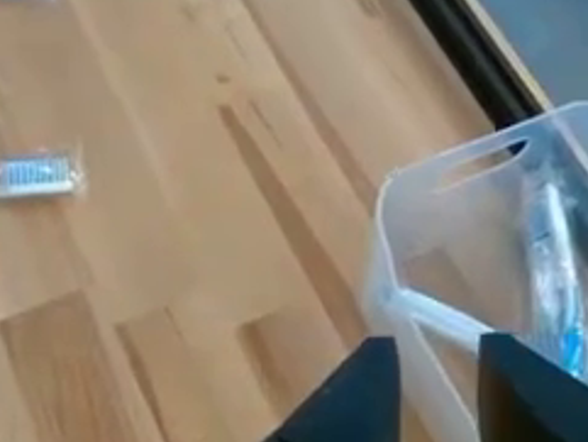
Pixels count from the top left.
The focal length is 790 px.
Is pixel (406,84) in front of pixel (262,389), as seen from the camera? True or false?
False.
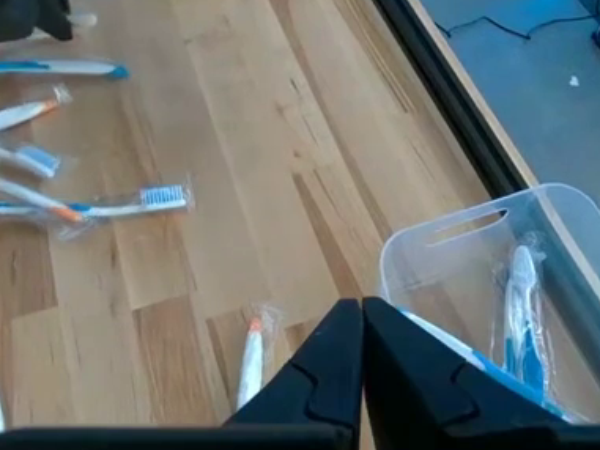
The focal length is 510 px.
Is pixel (374,227) in front of pixel (518,81), as seen from the camera? True or false?
True.
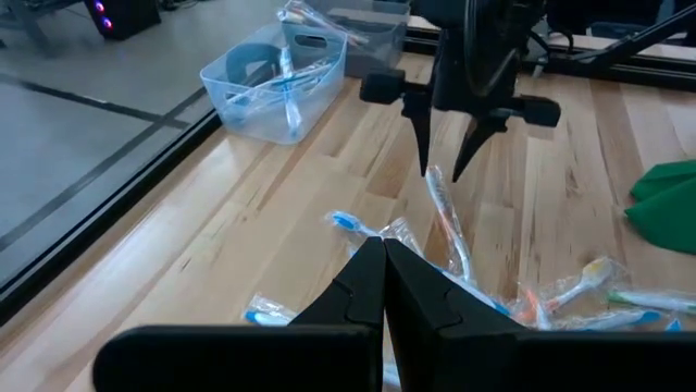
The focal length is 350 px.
Is pixel (555,231) in front of pixel (199,60), as seen from the camera? True or false?
True.
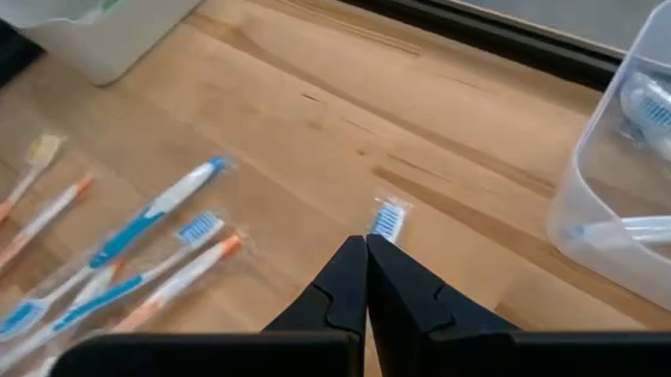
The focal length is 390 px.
Is pixel (94,333) in front of pixel (360,70), as seen from the camera? True or false?
True.
